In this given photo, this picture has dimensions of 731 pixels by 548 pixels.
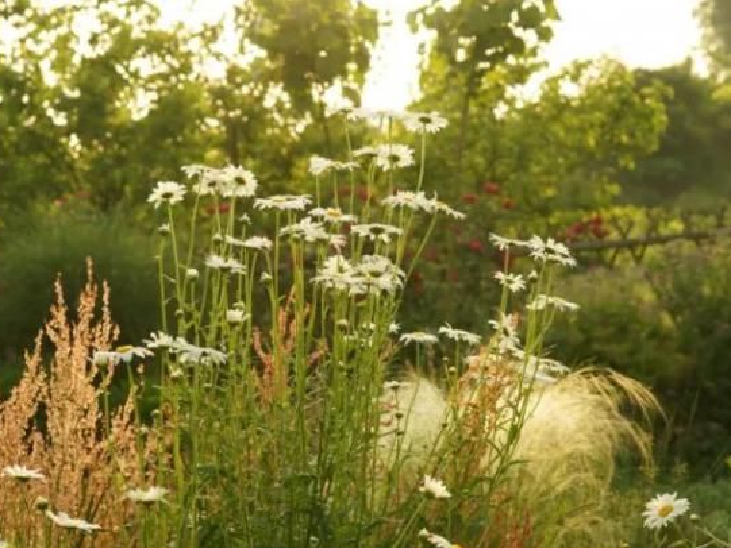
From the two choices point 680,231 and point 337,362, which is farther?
point 680,231

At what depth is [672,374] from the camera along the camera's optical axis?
7821 millimetres

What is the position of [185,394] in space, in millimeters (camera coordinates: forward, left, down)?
(3644, 427, 287)

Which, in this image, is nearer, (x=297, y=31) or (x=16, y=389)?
(x=16, y=389)

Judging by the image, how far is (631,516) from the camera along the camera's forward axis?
17.1ft

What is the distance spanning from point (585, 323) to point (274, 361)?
4.86 metres

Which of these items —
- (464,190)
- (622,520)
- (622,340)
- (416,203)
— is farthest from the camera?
(464,190)

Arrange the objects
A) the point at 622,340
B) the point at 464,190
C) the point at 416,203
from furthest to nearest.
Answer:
the point at 464,190
the point at 622,340
the point at 416,203

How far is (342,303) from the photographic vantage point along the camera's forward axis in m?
3.54

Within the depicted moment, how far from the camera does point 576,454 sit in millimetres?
5020

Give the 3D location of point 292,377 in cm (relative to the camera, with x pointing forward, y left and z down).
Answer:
(421, 20, 28)

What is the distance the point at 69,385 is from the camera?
3.66 m

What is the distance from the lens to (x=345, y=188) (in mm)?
10099

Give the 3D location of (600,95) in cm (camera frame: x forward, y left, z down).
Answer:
(1372, -211, -160)

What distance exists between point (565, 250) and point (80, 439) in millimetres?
1244

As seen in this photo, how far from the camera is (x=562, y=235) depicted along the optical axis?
11.8m

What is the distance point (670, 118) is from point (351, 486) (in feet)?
83.4

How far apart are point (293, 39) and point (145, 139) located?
1632 mm

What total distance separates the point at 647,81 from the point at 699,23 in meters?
16.6

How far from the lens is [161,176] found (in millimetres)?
11768

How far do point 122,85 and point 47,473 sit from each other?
30.1 ft

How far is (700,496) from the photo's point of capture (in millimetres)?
6082

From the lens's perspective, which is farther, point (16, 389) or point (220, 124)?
point (220, 124)
